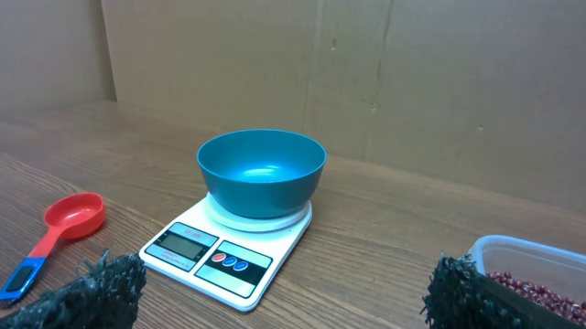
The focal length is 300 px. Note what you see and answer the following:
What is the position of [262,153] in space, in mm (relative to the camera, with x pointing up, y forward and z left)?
(16, 468, 44)

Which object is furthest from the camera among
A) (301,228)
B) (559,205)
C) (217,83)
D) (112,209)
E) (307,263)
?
(217,83)

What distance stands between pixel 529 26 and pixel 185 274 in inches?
23.24

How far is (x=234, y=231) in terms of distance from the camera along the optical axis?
0.363 meters

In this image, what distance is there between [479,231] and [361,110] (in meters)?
0.304

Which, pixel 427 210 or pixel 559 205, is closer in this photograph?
pixel 427 210

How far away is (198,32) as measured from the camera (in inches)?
28.47

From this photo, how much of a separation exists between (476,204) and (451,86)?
0.209m

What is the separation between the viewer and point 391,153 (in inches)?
24.04

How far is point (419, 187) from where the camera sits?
0.543m

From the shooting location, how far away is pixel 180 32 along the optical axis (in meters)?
0.745

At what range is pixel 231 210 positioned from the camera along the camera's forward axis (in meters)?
0.358

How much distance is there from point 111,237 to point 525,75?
25.76 inches

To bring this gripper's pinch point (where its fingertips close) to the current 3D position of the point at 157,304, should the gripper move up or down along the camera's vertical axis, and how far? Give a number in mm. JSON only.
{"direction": "down", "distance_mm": 106}

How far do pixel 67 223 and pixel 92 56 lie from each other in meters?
0.752

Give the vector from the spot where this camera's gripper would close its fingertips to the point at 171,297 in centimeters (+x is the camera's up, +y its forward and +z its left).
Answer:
(-10.2, 20.6, 12.1)

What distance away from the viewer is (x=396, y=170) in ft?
1.996

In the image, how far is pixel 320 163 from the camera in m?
0.402

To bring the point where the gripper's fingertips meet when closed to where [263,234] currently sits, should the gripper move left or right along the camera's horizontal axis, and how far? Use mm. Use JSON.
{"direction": "left", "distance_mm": 33}

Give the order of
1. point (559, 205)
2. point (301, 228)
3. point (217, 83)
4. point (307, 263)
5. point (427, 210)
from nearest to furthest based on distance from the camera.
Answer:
point (307, 263), point (301, 228), point (427, 210), point (559, 205), point (217, 83)

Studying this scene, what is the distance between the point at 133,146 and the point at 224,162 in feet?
1.046

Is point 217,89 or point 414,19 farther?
point 217,89

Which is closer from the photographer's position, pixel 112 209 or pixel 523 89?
pixel 112 209

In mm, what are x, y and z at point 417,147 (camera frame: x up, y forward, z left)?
(31, 583, -251)

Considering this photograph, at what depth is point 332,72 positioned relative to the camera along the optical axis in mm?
609

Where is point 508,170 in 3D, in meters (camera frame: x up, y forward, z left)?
(-0.013, 0.525, -0.389)

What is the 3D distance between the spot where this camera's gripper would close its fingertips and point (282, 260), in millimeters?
250
